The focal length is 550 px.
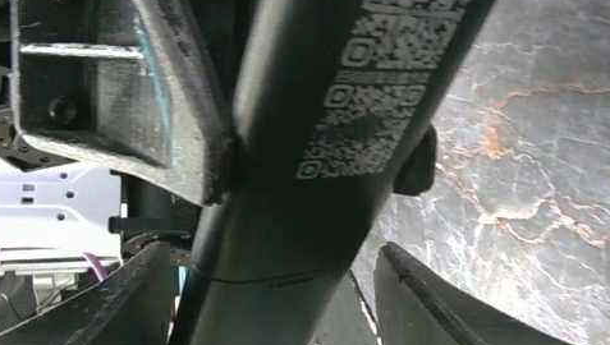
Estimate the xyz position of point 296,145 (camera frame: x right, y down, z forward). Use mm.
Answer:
(-2, -4, 89)

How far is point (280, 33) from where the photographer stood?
77 millimetres

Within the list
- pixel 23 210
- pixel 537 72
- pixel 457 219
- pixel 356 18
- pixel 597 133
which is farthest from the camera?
pixel 23 210

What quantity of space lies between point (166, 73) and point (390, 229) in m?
0.208

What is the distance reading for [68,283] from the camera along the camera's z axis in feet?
2.578

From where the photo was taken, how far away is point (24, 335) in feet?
0.269

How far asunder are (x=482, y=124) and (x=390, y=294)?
0.328ft

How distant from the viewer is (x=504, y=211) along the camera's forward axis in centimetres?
19.0

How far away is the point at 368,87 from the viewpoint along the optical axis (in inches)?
3.38

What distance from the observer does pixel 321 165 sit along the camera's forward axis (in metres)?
0.093

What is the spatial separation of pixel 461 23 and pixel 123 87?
77 mm

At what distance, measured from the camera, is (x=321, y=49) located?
0.259ft

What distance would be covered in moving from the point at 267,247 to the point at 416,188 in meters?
0.033

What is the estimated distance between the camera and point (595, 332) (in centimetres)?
15.1

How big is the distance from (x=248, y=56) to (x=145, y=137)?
0.042 meters

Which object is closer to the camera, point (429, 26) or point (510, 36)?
point (429, 26)

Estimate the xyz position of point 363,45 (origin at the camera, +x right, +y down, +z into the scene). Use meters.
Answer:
(0.008, -0.018, 0.081)

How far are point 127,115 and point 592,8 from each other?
0.405 feet

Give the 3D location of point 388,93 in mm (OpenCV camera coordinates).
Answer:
(13, -12, 88)

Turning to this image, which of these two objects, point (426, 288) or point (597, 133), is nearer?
point (426, 288)

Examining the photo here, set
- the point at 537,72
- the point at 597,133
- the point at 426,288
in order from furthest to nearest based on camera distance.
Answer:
the point at 537,72
the point at 597,133
the point at 426,288

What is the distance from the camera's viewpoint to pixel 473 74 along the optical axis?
0.683 feet
